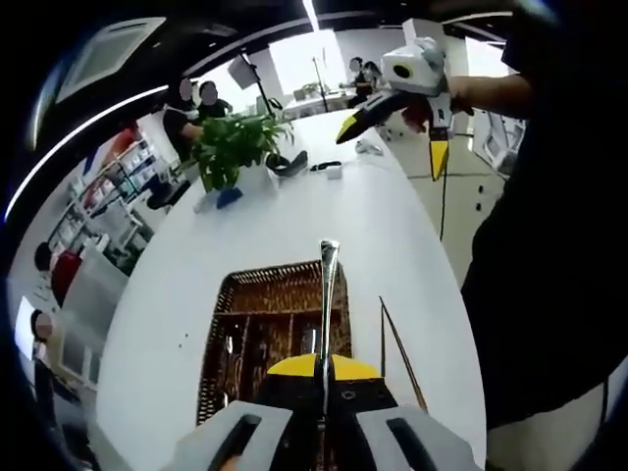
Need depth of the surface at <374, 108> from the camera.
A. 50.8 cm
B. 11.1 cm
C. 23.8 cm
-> C
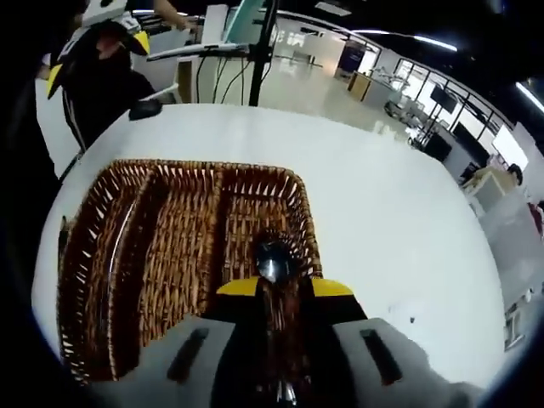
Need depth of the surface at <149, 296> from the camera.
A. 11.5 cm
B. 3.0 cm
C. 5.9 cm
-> A
